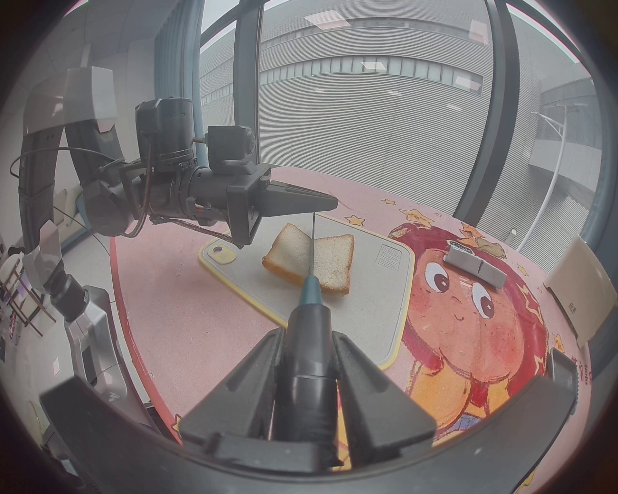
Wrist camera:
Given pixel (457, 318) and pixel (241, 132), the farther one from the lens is pixel (457, 318).
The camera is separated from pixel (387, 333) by 13.7 cm.
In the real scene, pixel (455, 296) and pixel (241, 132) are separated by 30.1 cm, point to point.
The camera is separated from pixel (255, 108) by 96.8 cm.
